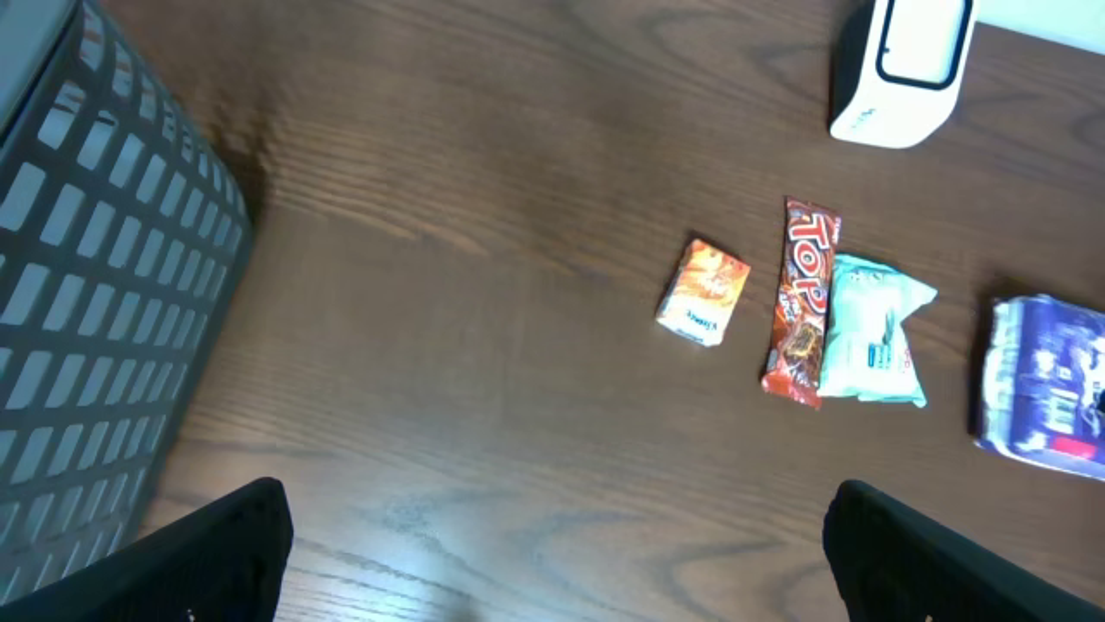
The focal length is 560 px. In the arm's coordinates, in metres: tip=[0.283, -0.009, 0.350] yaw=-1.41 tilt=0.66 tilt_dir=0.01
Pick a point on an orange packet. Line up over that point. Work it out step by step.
Orange packet: at (708, 284)
Going straight down, the gripper lands at: (499, 440)
Gap right in the image ≈ 0.166 m
Gap up in the image ≈ 0.127 m
Image right, in the arm's axes = (cos(yaw), sin(yaw)) = (cos(-1.41), sin(-1.41)) = (0.160, -0.987)
Image up, in the arm's axes = (-sin(yaw), cos(yaw)) = (0.987, 0.160)
Move = gap right × image right + gap up × image up = 0.166 × (0.160, -0.987) + 0.127 × (0.987, 0.160) = (0.152, -0.144) m
Goal = tip + move = (0.283, -0.009) + (0.152, -0.144) = (0.435, -0.153) m
Distance to move = √(0.152² + (-0.144)²) = 0.209 m
Lined up to begin with (within 0.02 m)? 0.209 ≥ 0.02, so no
